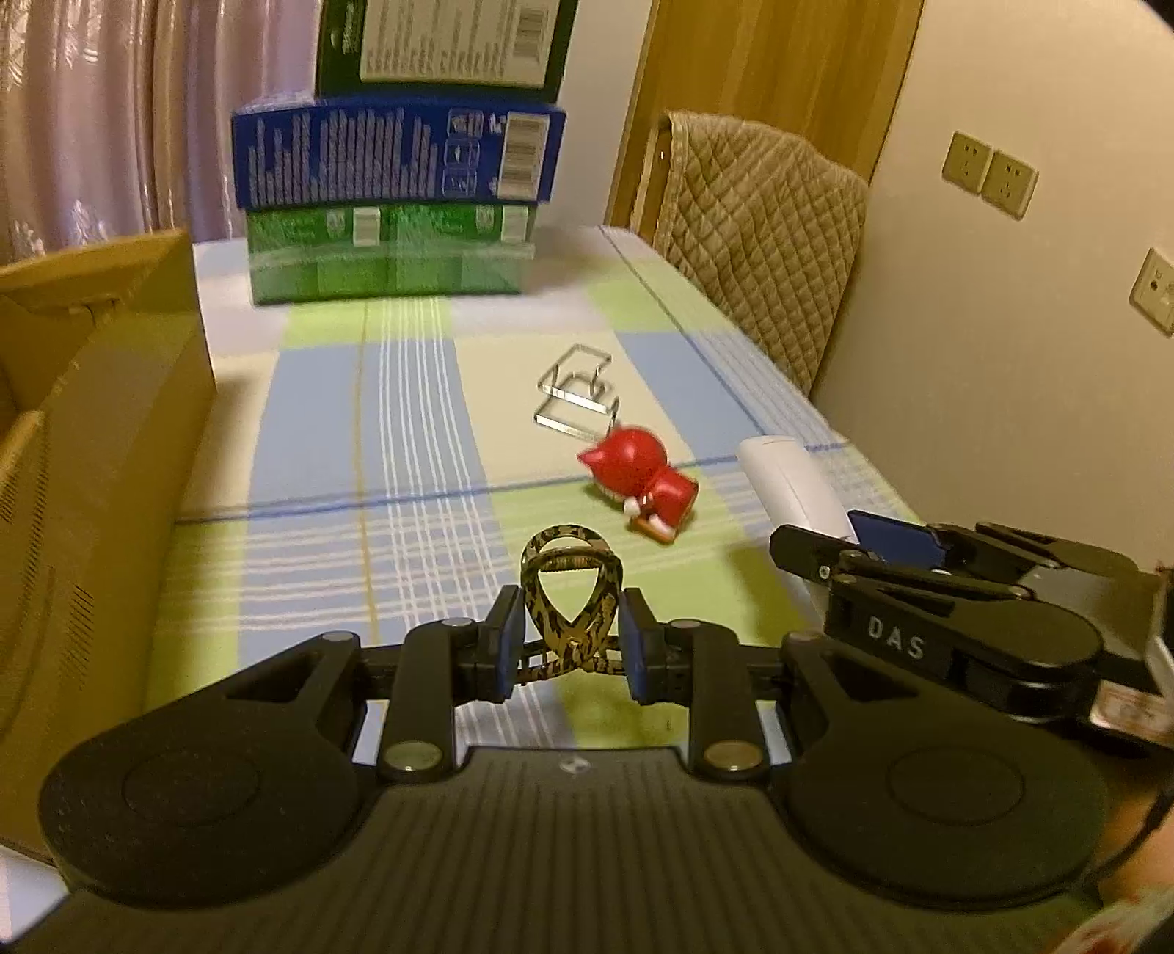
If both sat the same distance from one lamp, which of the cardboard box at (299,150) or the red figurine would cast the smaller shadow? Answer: The red figurine.
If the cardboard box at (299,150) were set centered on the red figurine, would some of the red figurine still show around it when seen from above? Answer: No.
